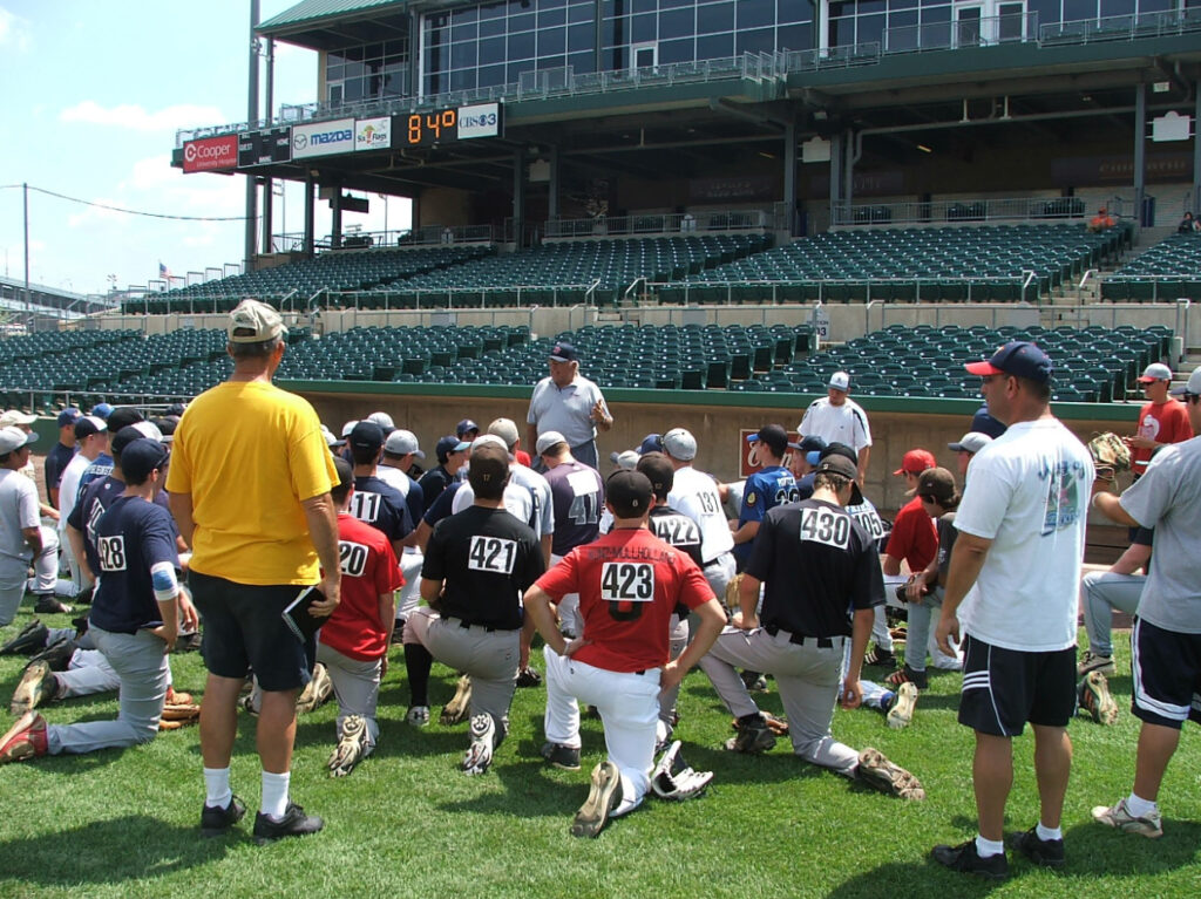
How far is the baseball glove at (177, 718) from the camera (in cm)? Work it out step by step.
Endpoints: (160, 717), (199, 716)
True size ≈ 20.8 cm
Apparent size = √((199 - 160)² + (717 - 716)²) = 39 px
Focal length ≈ 1080 px
Distance from the camera = focal length × true size / apparent size = 1080 × 20.8 / 39 = 576.0 cm
